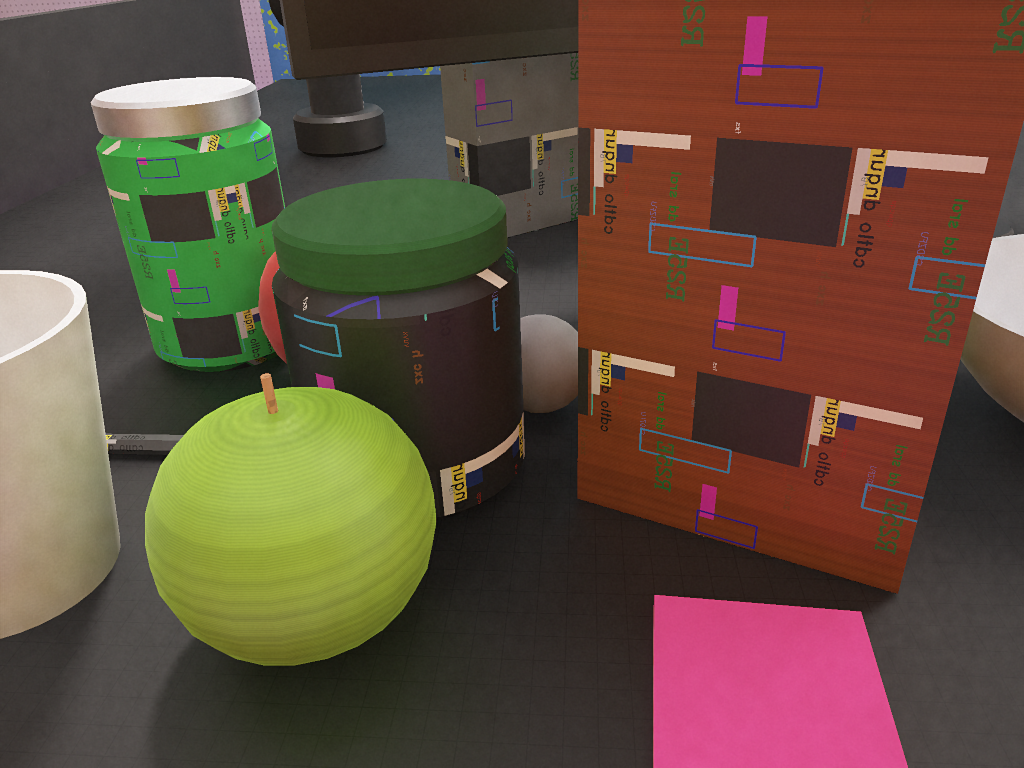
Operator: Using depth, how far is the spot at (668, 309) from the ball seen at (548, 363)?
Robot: 0.084 m.
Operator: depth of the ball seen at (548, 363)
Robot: 0.303 m.
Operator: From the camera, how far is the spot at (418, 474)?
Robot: 0.209 m.
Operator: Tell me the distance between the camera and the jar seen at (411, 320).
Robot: 0.227 m.
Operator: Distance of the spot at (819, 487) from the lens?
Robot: 0.228 m.
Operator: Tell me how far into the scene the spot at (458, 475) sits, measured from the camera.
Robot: 0.257 m.
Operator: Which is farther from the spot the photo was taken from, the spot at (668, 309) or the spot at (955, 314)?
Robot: The spot at (668, 309).
